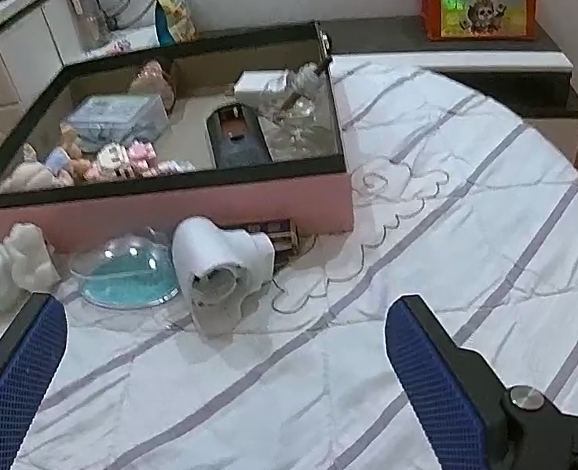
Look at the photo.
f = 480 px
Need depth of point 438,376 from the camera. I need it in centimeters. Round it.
Roughly 9 centimeters from the viewpoint.

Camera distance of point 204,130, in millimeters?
422 millimeters.

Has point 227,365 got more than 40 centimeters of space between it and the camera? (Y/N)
N

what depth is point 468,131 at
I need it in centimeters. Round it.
It's roughly 37 centimeters from the lens.

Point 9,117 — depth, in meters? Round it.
Roughly 1.18 meters from the viewpoint.

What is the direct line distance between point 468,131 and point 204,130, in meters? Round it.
Somewhere around 0.23 meters.

